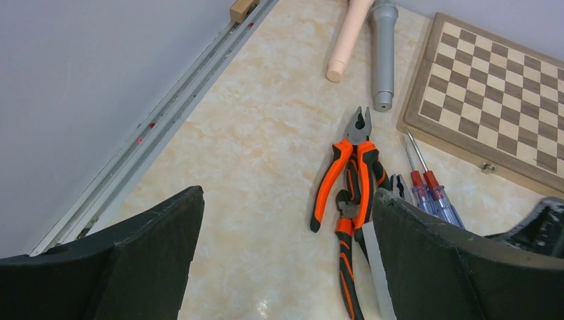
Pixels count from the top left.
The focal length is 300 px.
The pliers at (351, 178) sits 39.1 cm from the camera.
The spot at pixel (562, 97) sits 50.4 cm from the camera.
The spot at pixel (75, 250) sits 7.4 cm from the camera.
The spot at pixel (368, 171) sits 38.3 cm from the camera.
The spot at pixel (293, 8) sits 56.0 cm from the camera.
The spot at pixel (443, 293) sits 8.2 cm from the camera.
